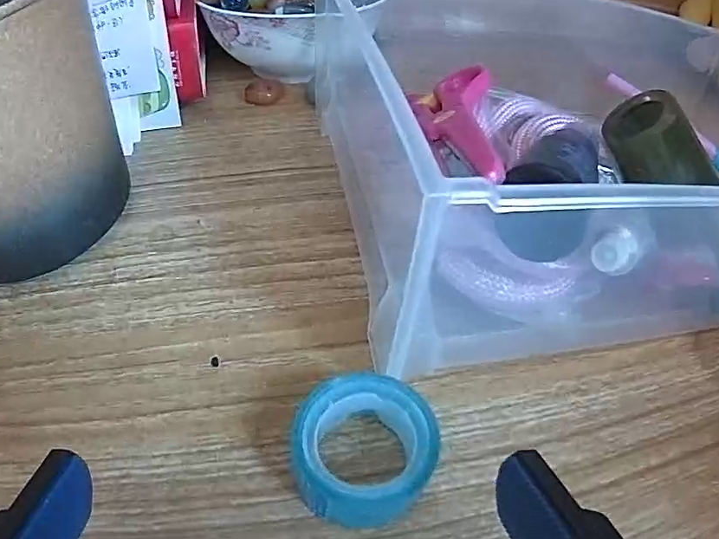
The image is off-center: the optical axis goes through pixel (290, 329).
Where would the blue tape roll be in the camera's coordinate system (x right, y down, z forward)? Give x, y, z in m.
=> (0.014, 0.047, 0.122)
